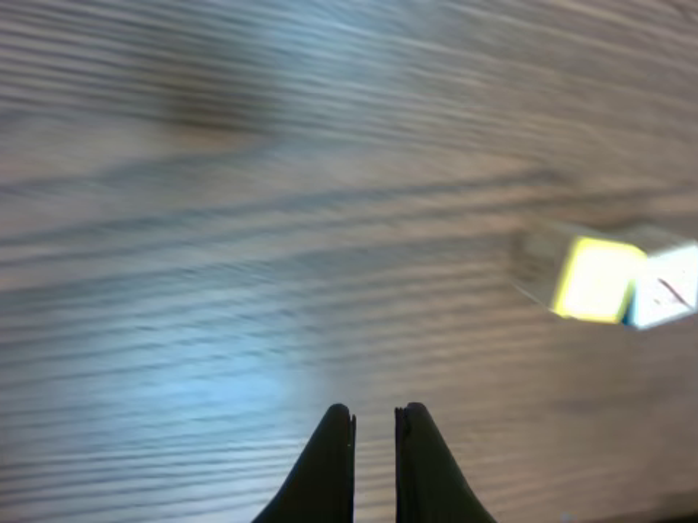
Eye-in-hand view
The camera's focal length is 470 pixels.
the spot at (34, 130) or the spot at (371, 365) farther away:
the spot at (371, 365)
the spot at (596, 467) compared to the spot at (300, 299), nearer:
the spot at (300, 299)
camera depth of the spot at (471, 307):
7.7 inches
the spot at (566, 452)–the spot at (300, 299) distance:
6.7 inches
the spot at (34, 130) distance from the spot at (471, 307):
6.4 inches
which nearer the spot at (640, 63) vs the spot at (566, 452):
the spot at (640, 63)
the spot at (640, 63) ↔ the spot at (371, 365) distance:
6.3 inches
